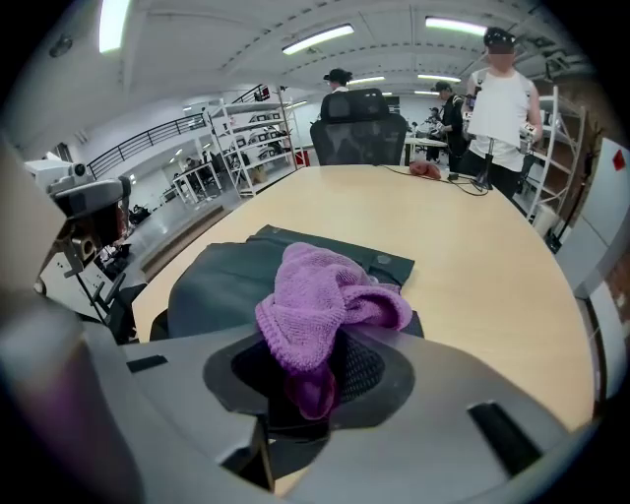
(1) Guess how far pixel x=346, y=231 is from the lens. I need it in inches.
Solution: I'd estimate 11.7 in.
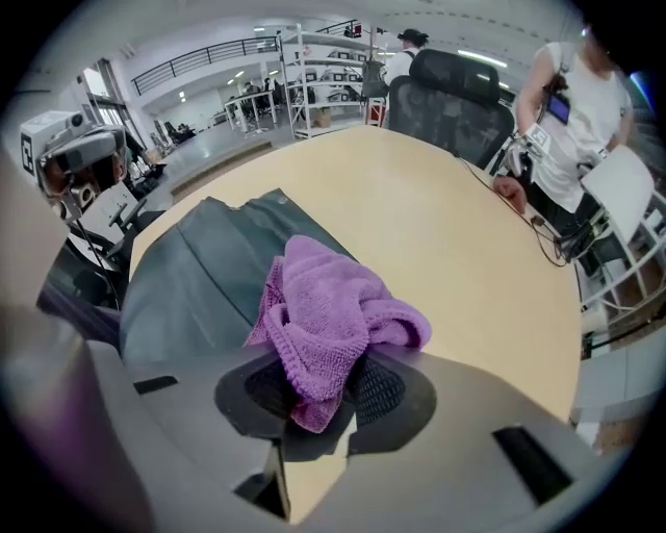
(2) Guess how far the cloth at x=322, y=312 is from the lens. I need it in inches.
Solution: I'd estimate 3.3 in.
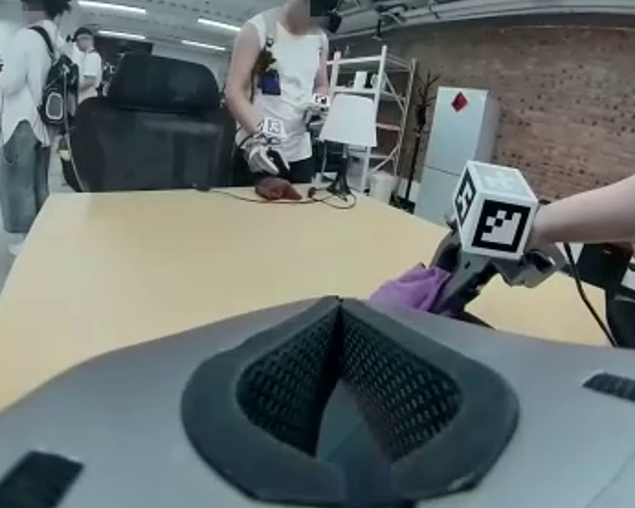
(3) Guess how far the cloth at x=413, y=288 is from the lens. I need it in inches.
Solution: I'd estimate 13.7 in.
